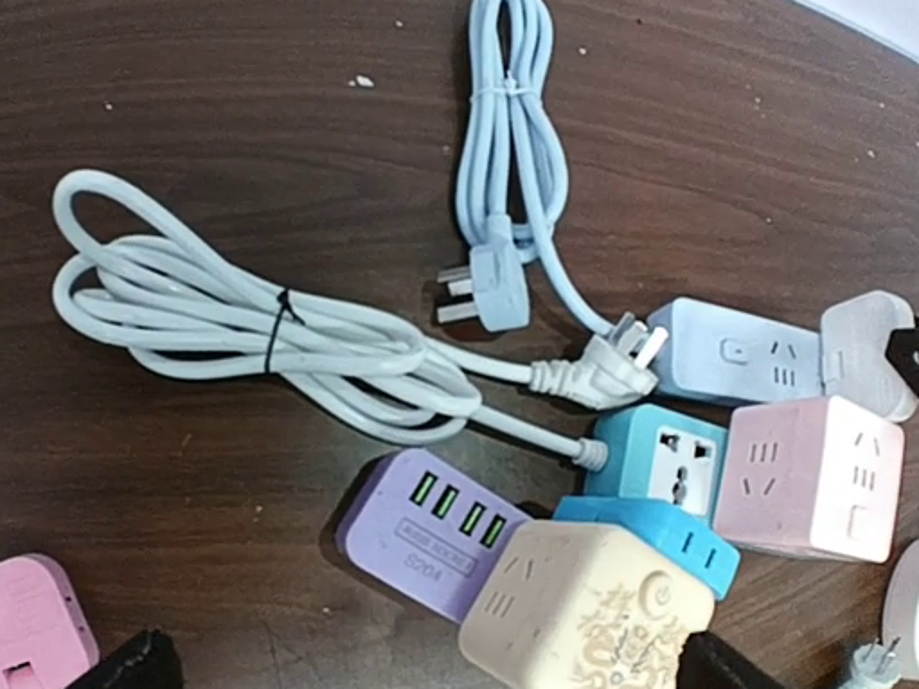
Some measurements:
- Spin the picture a full turn in its own plane. Which side of the purple strip is the plug on then, right or left?
- right
- If someone wrongly assumed the plug and the cream cube at pixel (587,632) were equally far from the camera, would they underestimate or overestimate how big the cream cube at pixel (587,632) is compared with the plug?
- overestimate
- If the arm drove the camera straight at either of the cream cube at pixel (587,632) or the plug at the same speed, which would leave more time to stop before impact?
- the plug
- For someone facing the camera, would it be right to tell them the purple strip is on their right compared to the plug?
- yes
